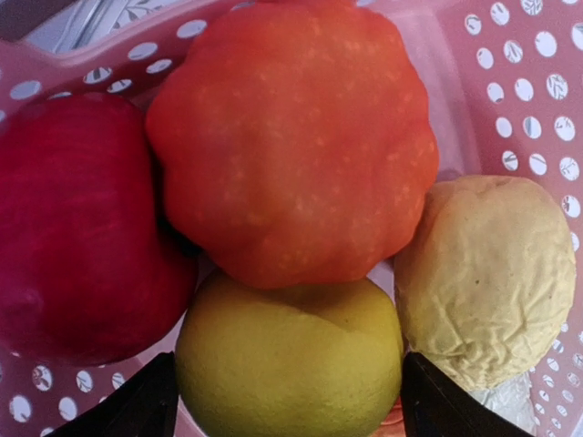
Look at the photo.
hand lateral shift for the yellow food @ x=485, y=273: 0.054 m right
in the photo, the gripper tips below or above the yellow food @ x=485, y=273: below
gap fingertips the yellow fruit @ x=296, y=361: 0.026 m
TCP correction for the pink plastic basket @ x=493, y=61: 0.080 m right / 0.101 m up
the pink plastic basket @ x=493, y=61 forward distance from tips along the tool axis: 0.048 m
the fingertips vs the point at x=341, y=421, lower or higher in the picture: higher
